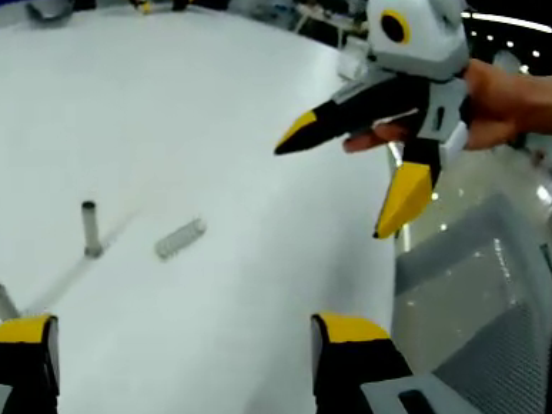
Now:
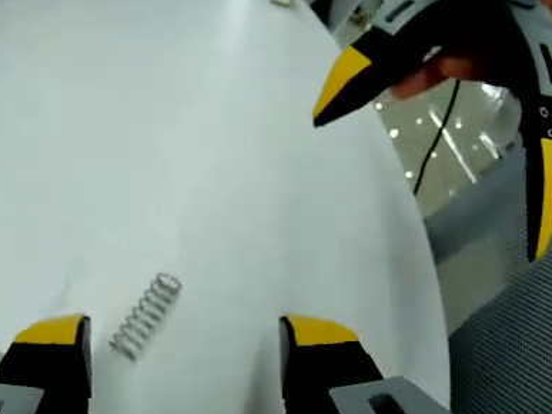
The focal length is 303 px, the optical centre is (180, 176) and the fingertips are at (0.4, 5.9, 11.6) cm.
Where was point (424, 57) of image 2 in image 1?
[372, 125]
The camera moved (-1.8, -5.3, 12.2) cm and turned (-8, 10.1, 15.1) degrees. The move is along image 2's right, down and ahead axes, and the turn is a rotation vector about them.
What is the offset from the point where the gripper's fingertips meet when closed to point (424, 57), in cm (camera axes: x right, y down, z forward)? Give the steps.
Match in image 1: (372, 125)
Lens distortion: too large to triangulate
Depth by eye: about 13.0 cm
Right of the camera: about 15.0 cm
Down from the camera: about -7.3 cm
From the fingertips = (right, down, depth) - fingertips = (15.0, -7.3, 13.0) - (0.4, 5.9, 11.6) = (14.6, -13.2, 1.4) cm
Between the fingers? no
